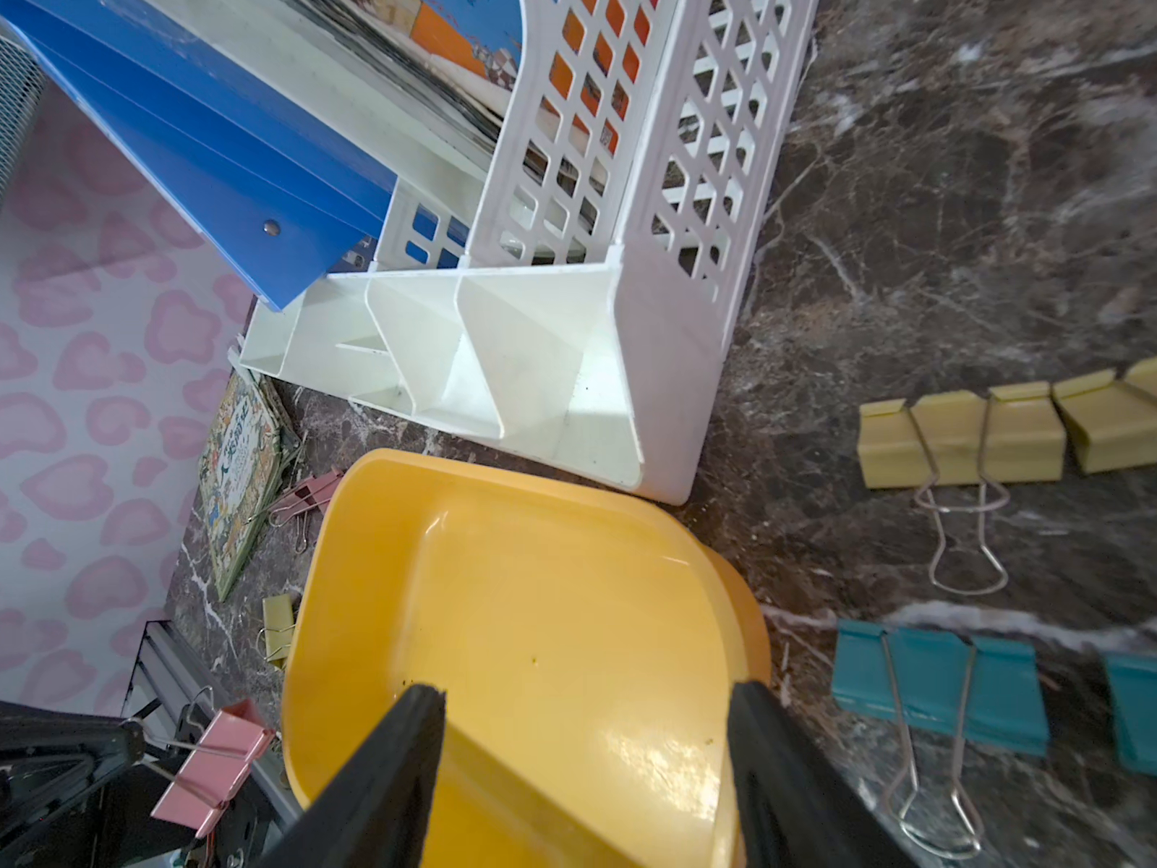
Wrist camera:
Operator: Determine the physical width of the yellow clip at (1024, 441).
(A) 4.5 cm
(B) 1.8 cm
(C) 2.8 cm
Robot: C
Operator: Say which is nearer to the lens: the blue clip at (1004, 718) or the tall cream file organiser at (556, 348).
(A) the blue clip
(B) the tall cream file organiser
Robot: A
